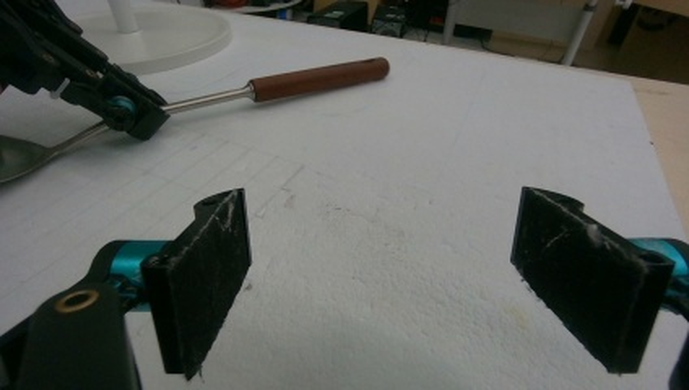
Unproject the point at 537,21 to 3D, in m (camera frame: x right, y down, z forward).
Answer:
(0.853, -0.763, 1.549)

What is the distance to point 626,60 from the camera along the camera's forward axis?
174.8 centimetres

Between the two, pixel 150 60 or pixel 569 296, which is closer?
pixel 569 296

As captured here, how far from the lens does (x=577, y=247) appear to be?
76 mm

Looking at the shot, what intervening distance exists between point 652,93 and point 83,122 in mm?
461

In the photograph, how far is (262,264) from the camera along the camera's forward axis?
15.3 centimetres

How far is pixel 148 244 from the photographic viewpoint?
76mm

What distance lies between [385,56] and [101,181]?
0.277m

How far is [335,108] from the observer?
268 millimetres

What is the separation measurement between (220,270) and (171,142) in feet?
0.575

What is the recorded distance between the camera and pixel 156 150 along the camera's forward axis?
0.219 metres

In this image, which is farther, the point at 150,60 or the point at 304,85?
the point at 150,60

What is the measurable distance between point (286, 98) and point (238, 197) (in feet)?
0.655

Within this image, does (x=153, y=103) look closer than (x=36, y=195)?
No

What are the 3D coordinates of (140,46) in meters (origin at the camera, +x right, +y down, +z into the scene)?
(-0.197, -0.143, 0.339)

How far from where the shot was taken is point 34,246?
15.8cm

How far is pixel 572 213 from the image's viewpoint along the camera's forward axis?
79mm

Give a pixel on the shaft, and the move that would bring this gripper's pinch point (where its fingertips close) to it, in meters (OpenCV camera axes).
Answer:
(207, 99), offset (-0.104, -0.072, 0.133)
